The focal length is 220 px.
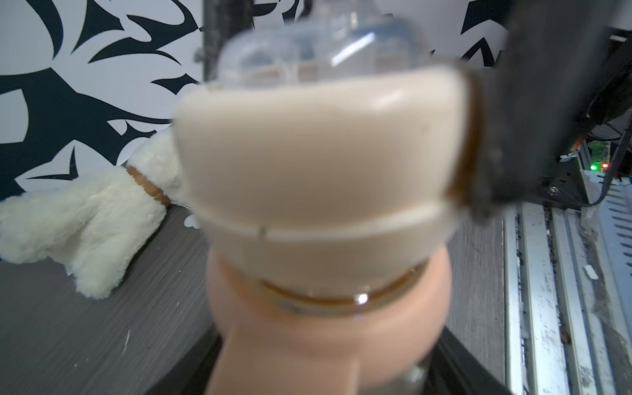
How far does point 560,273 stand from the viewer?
0.232m

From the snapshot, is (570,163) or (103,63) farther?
(103,63)

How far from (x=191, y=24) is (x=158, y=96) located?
0.214 m

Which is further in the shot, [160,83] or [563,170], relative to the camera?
[160,83]

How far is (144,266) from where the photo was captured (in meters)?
0.317

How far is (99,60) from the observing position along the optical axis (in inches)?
18.13

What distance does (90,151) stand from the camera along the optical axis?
0.471 meters

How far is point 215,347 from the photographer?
8.0cm

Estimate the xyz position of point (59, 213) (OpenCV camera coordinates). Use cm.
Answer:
(-29.7, 2.6, 24.9)

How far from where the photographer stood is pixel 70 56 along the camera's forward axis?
42.3cm

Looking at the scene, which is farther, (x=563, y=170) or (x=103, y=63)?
(x=103, y=63)

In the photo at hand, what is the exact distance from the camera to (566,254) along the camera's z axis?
0.241 meters

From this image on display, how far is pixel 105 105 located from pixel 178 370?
0.632 meters

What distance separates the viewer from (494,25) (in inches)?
19.27

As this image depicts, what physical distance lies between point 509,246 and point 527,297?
0.052 m

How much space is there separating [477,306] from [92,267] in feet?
1.461

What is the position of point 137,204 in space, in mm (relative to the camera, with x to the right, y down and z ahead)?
(-254, 19, 303)
